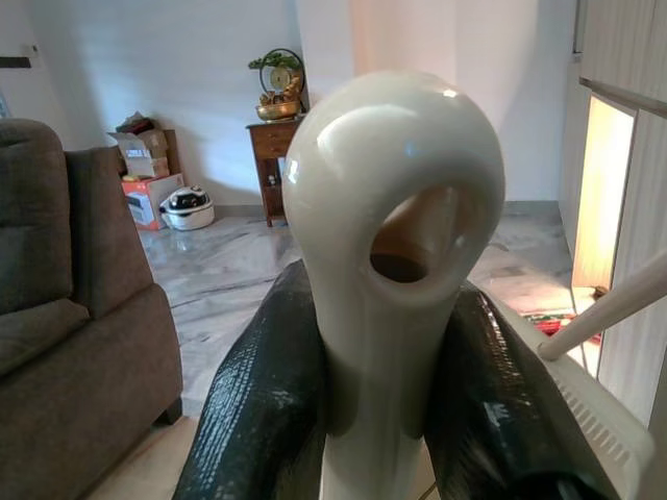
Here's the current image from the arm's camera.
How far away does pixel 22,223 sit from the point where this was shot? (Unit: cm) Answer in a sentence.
Measured from the camera, pixel 22,223 is 85.9 centimeters away.
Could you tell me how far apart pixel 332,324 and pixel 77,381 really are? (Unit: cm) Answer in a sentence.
The estimated distance from pixel 77,381 to pixel 332,324 is 104.0 centimeters.
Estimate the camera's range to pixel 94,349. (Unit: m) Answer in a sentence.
Measured from the camera, pixel 94,349 is 0.929 meters away.
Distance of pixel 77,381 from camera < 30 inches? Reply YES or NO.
NO
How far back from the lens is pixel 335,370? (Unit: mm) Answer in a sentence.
Pixel 335,370 is at a depth of 69 millimeters.
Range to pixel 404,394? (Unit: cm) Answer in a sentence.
The depth of pixel 404,394 is 7.0 centimeters.
